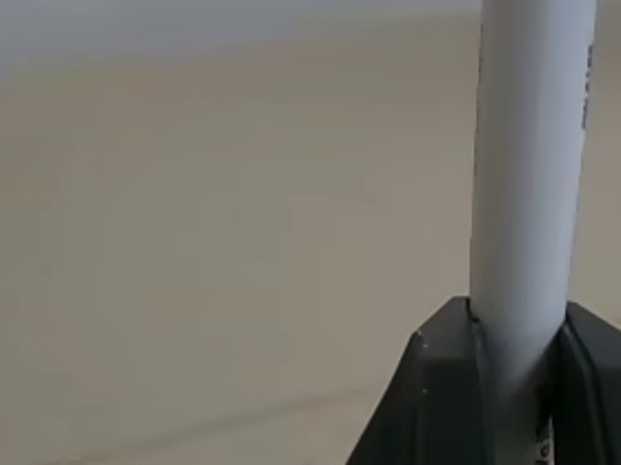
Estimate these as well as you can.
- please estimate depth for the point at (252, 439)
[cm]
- Approx. 35.6 cm.
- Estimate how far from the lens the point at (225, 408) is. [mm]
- Approx. 376 mm.
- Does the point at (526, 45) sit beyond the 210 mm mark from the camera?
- No.
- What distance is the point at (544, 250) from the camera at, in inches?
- Approx. 4.5 in.
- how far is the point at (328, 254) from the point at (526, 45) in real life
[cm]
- Approx. 37.7 cm.
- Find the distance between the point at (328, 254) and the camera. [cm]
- Approx. 48.1 cm.
